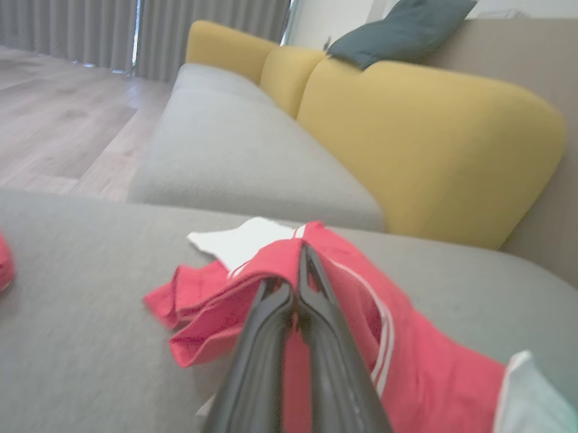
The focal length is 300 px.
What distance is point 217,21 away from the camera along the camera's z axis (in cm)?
310.3

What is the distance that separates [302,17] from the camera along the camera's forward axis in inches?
110.85

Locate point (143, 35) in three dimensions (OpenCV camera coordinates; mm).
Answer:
(-1467, -1829, 3008)

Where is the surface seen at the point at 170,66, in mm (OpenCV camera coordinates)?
(-1259, -1602, 3188)

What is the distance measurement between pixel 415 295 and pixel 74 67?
11.667 feet

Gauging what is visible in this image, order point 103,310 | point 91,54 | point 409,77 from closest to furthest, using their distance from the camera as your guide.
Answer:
point 103,310 < point 409,77 < point 91,54

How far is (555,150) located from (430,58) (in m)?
0.68

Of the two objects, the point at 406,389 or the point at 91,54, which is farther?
the point at 91,54

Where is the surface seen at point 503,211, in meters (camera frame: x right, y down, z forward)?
(0.511, -0.013, 0.687)

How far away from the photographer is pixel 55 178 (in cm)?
103.5

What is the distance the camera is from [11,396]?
0.503 ft

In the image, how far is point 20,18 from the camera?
8.809 feet

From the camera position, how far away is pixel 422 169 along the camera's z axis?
685 millimetres

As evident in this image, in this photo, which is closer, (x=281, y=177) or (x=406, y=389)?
(x=406, y=389)

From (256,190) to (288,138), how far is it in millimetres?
403

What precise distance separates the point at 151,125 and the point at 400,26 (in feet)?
4.84

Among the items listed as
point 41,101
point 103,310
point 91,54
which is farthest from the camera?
point 91,54

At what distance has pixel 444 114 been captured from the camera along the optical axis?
0.65 metres

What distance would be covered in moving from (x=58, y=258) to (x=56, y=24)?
3.74m

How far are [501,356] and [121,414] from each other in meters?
0.34

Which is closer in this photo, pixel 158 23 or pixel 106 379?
pixel 106 379

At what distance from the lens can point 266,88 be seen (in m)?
2.28

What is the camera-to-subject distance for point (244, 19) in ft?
10.38
